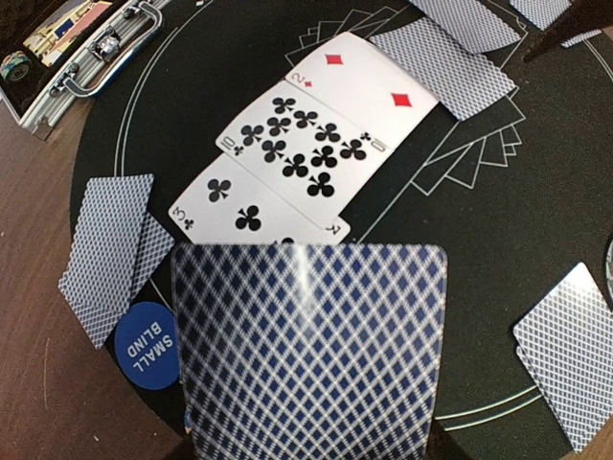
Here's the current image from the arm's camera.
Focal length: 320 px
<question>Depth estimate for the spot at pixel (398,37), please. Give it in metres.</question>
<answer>Roughly 0.186 metres.</answer>
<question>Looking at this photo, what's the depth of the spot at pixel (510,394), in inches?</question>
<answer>Roughly 5.1 inches.</answer>
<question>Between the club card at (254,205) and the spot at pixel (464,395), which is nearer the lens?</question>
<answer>The spot at pixel (464,395).</answer>
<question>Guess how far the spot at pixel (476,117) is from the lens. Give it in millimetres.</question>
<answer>Roughly 167 millimetres.</answer>
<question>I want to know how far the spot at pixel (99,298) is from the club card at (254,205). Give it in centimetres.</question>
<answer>Roughly 11.3 centimetres.</answer>
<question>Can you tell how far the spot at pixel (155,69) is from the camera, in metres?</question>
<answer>Roughly 0.208 metres.</answer>
